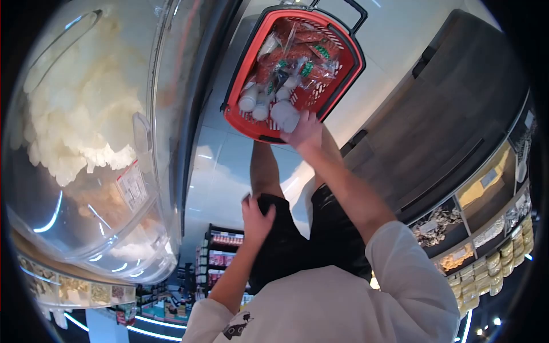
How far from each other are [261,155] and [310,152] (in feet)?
1.02

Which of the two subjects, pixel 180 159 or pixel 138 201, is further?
pixel 180 159

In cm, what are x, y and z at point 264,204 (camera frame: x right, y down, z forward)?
(-3.0, 9.2, 53.0)

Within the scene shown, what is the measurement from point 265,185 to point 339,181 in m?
0.29

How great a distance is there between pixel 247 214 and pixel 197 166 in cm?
93.6

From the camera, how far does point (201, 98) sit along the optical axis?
66.9 centimetres

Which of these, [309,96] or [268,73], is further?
[309,96]

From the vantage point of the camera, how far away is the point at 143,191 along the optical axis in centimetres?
20.5

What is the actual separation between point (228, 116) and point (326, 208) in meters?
0.43

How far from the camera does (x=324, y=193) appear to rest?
531 mm

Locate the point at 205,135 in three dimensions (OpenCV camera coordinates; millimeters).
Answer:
(-423, -243, 1014)

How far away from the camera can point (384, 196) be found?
76.2 cm

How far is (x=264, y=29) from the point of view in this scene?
1.101 ft

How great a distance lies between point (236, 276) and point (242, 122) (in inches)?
19.53

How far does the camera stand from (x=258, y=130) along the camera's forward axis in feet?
2.12

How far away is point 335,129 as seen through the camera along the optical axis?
1096mm

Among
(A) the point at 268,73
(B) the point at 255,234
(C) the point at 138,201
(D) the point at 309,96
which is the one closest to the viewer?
(C) the point at 138,201

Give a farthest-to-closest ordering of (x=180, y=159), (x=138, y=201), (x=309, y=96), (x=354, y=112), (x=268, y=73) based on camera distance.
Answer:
(x=354, y=112), (x=309, y=96), (x=268, y=73), (x=180, y=159), (x=138, y=201)

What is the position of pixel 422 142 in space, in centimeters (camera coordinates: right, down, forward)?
(68.5, -15.0, 58.6)

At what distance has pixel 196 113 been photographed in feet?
2.39

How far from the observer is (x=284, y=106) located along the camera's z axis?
1.737ft

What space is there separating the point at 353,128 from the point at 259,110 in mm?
715

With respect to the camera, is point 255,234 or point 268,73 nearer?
point 255,234
